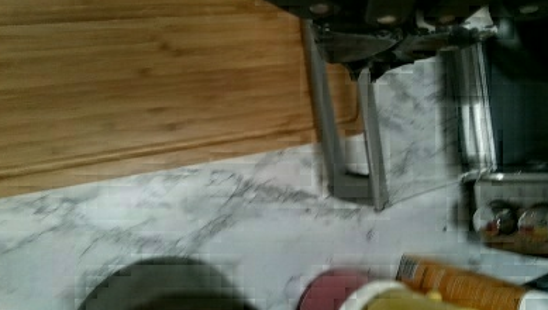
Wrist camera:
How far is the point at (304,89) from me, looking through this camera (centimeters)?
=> Roughly 44.4 centimeters.
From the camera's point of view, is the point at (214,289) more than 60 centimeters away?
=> No.
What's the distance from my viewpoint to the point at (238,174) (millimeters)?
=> Roughly 436 millimeters.
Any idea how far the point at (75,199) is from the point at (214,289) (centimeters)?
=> Roughly 15.9 centimeters.
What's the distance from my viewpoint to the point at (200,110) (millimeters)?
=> Roughly 408 millimeters.
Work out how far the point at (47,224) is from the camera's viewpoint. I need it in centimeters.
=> Roughly 37.7 centimeters.
